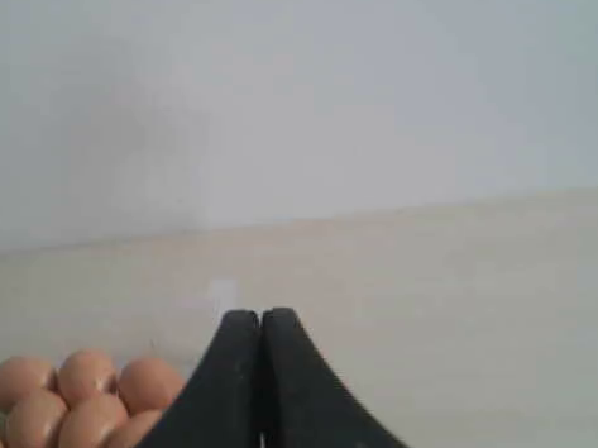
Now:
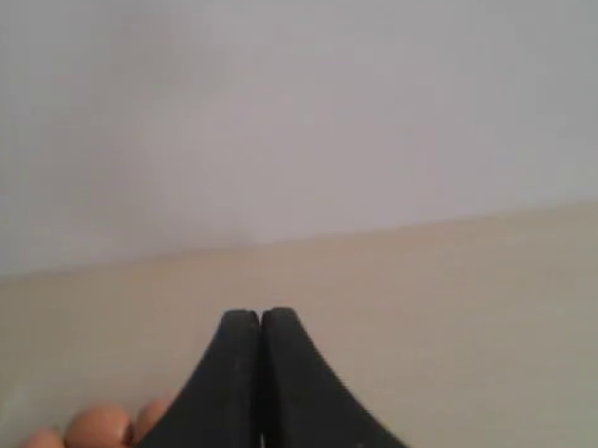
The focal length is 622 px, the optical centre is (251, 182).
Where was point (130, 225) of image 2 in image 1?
[71, 208]
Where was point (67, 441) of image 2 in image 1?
out of view
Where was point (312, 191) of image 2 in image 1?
[256, 174]
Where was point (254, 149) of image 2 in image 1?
[199, 127]
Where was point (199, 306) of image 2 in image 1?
[137, 286]
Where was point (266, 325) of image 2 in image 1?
on the gripper
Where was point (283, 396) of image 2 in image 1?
on the gripper
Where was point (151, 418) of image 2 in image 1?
[77, 364]
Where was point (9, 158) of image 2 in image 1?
out of view
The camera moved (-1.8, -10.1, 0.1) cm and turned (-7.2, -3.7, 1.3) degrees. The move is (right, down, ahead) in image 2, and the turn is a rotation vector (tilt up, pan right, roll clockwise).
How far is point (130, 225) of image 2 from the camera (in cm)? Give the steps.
In image 1: (71, 208)
Lens distortion: small
Corrected for the turn = (71, 208) rotated by (7.2, 3.7, -1.3) degrees = (113, 133)
Parallax in y = 133 - 225 = -92 px
Pixels from centre = 133 - 182 = -49 px
Depth = (focal length * move down - pixels from centre * move ahead) / parallax = (622 * (-10.1) - (-49) * 0.1) / (-92) = (-6282.2 - (-4.9)) / (-92) = -6277.3 / (-92) = 68.2 cm
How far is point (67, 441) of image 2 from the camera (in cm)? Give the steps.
In image 1: out of view, so can't triangulate
Estimated depth ≈ 47.9 cm
